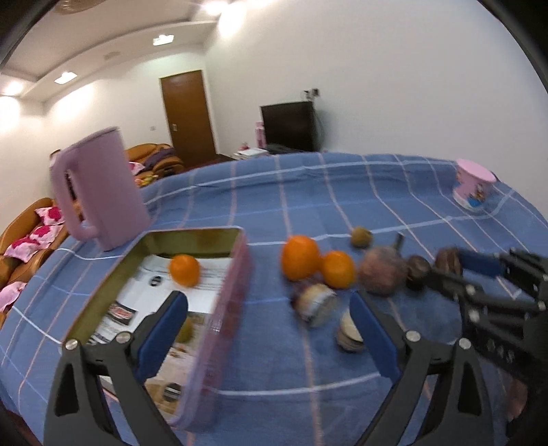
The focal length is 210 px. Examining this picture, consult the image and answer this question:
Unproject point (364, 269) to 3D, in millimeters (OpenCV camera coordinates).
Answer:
(89, 32, 175)

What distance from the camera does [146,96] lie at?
9.369 feet

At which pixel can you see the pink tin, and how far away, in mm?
(222, 308), 149 mm

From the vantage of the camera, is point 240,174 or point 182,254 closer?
point 182,254

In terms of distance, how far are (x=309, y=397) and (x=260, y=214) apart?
0.28m

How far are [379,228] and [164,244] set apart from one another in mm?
302

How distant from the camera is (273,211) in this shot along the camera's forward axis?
0.34 m

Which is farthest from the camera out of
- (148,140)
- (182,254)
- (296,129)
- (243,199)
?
(148,140)

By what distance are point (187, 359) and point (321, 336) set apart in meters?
0.12

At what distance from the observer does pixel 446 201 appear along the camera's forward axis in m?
0.31

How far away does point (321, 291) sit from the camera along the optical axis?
0.16 m

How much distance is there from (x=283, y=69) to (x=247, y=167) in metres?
1.85

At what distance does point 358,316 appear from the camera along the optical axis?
9.4 cm

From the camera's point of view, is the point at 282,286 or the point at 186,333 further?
the point at 282,286

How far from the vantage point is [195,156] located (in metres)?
3.96

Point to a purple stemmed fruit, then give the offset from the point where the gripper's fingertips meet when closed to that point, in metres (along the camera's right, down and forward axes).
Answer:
(382,274), offset (0.100, 0.001, 0.032)

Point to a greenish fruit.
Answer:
(185, 329)

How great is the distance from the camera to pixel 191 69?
9.946 feet

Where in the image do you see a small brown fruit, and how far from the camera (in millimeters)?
[360,235], 236 millimeters

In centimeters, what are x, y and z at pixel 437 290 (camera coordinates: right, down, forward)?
(12.9, 4.3, 11.7)

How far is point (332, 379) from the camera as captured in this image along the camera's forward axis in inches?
4.81
